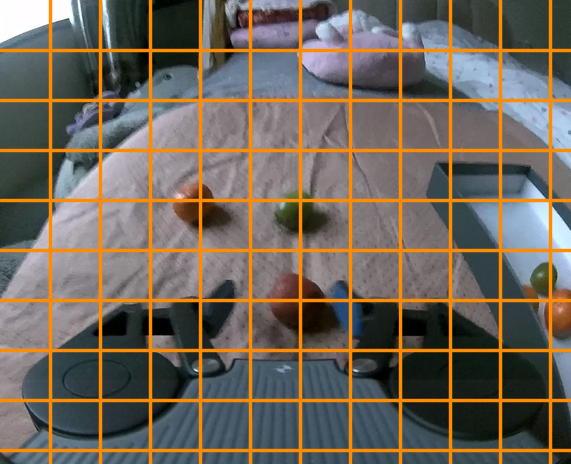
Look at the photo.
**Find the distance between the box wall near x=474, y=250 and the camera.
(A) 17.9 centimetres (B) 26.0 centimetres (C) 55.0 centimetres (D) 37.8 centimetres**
(A) 17.9 centimetres

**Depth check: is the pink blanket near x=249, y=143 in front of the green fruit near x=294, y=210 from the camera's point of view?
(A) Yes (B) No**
(B) No

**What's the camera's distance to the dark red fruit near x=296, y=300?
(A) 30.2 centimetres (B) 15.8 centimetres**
(B) 15.8 centimetres

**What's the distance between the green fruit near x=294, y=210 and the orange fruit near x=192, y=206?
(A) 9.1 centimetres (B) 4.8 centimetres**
(A) 9.1 centimetres

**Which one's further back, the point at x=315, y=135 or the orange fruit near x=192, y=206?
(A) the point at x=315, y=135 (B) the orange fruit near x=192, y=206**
(A) the point at x=315, y=135

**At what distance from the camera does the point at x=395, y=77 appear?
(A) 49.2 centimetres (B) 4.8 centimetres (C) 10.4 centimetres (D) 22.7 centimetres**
(A) 49.2 centimetres

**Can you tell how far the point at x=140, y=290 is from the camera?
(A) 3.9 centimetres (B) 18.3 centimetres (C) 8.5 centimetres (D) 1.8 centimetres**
(B) 18.3 centimetres

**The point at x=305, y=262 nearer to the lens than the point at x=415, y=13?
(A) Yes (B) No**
(A) Yes

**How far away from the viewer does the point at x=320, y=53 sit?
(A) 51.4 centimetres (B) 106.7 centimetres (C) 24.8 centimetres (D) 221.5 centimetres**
(A) 51.4 centimetres

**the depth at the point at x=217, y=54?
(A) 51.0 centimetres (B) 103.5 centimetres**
(B) 103.5 centimetres

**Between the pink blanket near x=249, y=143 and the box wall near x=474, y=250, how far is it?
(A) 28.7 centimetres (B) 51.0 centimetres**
(A) 28.7 centimetres

